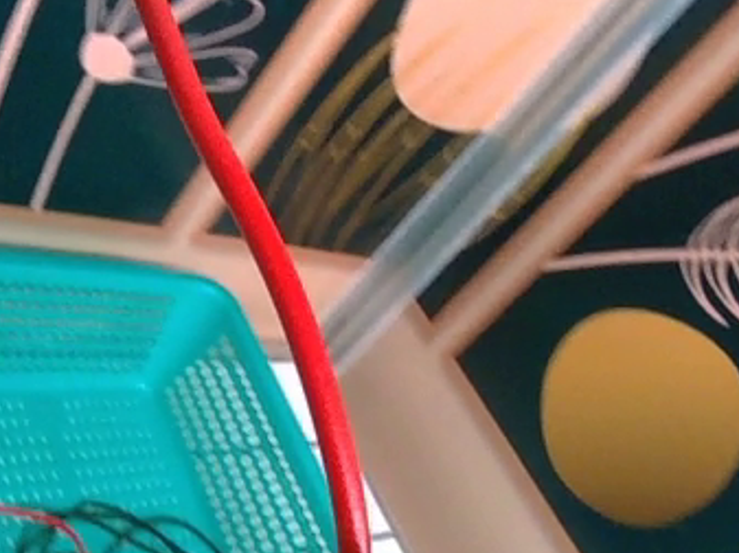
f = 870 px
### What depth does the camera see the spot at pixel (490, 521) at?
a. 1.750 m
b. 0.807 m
b

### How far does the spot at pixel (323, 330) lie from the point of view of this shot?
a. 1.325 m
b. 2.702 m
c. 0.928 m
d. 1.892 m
c

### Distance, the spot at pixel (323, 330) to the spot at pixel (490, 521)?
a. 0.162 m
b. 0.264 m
b

